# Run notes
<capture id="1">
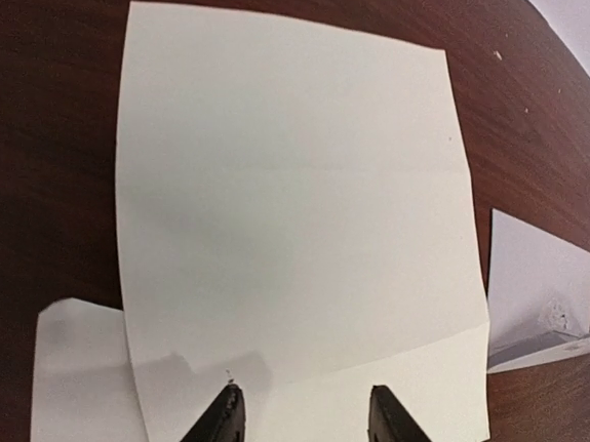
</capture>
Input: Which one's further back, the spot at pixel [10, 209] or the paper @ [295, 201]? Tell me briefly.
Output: The paper @ [295, 201] is further.
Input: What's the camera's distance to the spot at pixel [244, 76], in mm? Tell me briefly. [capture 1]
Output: 147mm from the camera.
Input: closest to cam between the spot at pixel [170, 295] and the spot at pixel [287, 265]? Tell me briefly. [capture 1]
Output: The spot at pixel [170, 295] is nearer the lens.
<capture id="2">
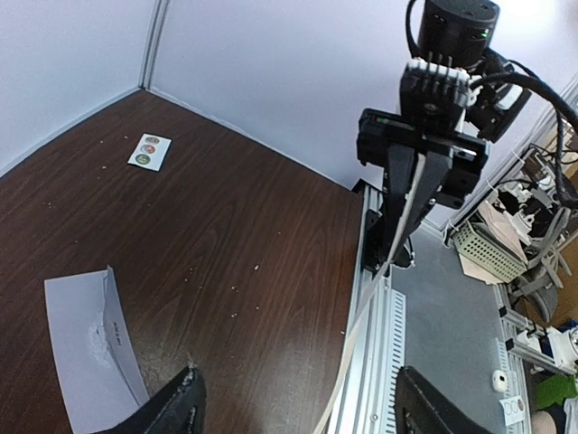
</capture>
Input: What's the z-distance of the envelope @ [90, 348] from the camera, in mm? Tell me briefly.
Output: 309mm or so.
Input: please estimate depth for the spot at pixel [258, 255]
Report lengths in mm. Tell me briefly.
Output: 531mm.
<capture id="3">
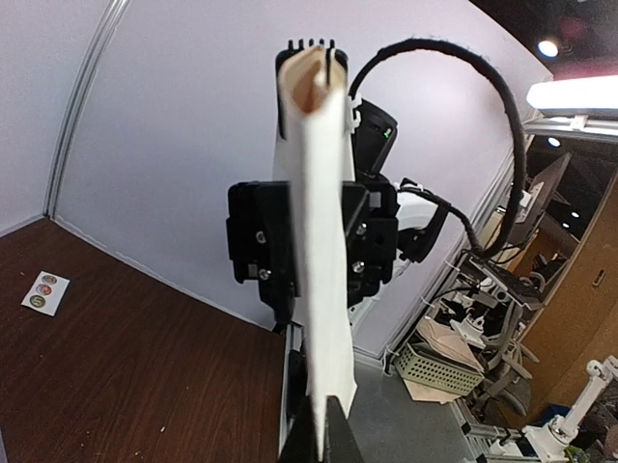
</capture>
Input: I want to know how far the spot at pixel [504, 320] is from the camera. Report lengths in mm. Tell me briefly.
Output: That's 1854mm.
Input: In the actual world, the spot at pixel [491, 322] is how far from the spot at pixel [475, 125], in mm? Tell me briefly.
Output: Estimated: 1814mm.
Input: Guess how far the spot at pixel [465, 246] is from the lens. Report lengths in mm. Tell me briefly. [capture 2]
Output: About 796mm.
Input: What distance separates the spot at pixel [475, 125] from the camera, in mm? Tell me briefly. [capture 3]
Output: It's 666mm away.
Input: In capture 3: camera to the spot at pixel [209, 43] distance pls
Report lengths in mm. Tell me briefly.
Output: Around 596mm.
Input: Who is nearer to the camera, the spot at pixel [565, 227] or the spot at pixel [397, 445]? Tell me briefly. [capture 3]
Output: Should be the spot at pixel [397, 445].
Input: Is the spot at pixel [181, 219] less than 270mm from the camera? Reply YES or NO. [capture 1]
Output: YES
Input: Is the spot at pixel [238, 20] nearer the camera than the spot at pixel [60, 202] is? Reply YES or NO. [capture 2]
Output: NO
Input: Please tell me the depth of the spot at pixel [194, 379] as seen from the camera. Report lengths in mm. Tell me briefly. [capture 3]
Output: Around 504mm.
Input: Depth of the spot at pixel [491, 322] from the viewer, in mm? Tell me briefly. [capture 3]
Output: 2020mm from the camera.
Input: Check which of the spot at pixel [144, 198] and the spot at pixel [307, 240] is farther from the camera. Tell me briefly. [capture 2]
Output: The more distant is the spot at pixel [307, 240].
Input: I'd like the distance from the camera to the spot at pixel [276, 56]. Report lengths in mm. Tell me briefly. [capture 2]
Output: The camera is 668mm from the spot at pixel [276, 56].
